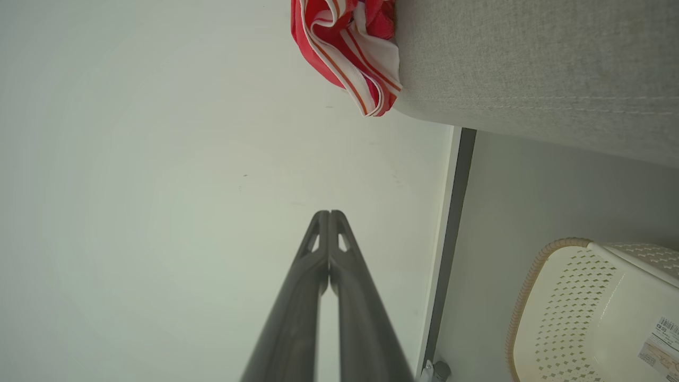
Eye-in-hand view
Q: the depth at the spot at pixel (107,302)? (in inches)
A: Somewhere near 28.5 in.
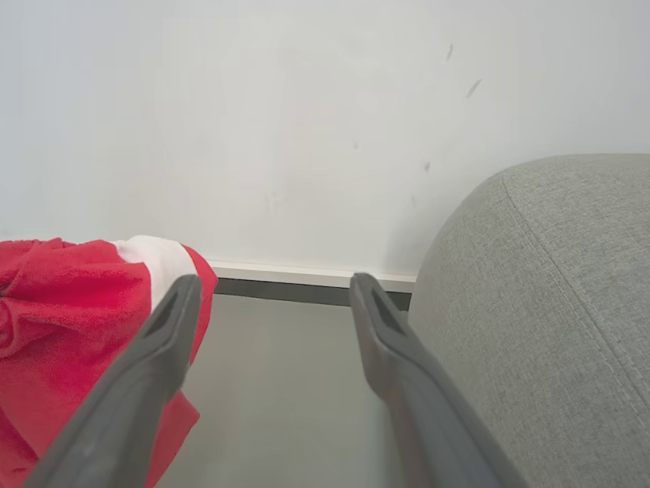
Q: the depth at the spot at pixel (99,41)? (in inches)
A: Somewhere near 16.5 in.
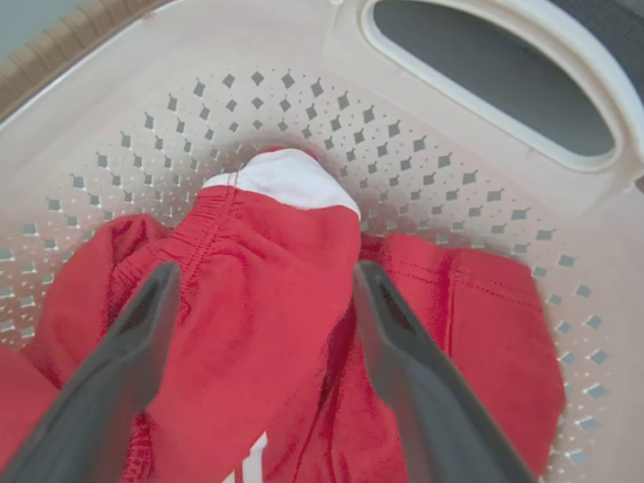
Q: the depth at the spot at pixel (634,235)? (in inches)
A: Somewhere near 6.5 in.
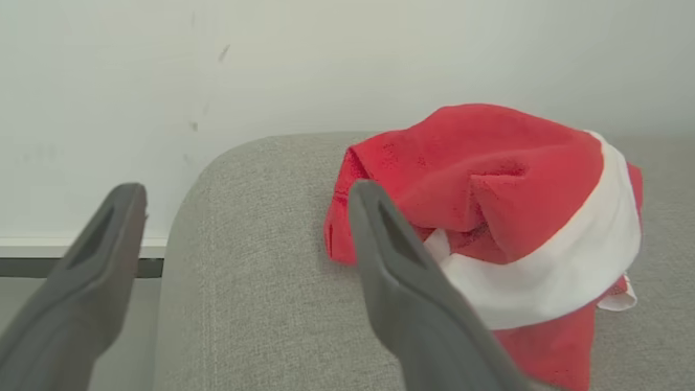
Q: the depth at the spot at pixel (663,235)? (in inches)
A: Somewhere near 14.5 in.
